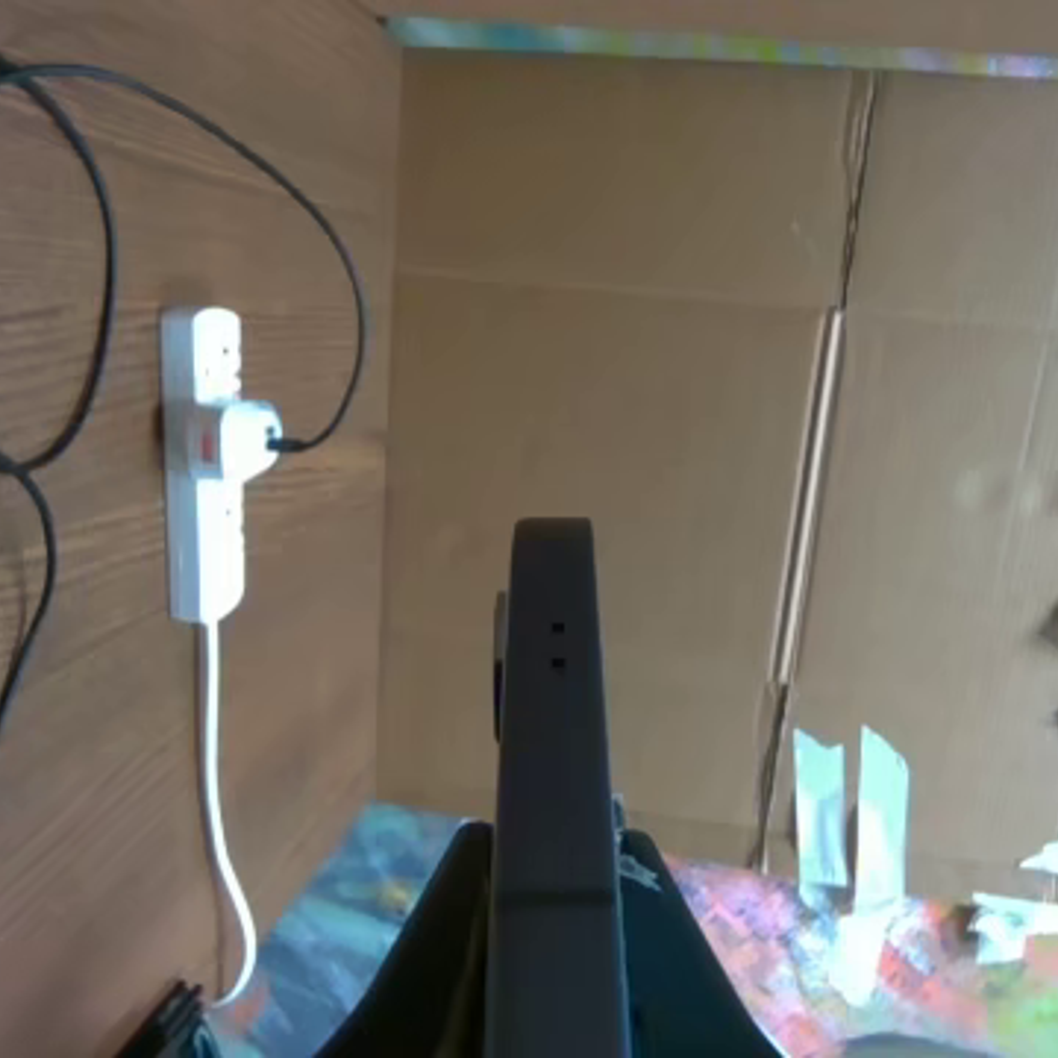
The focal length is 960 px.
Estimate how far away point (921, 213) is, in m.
0.884
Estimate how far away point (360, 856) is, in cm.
114.2
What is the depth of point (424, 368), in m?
0.995
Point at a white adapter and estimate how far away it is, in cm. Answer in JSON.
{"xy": [221, 427], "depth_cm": 58.4}
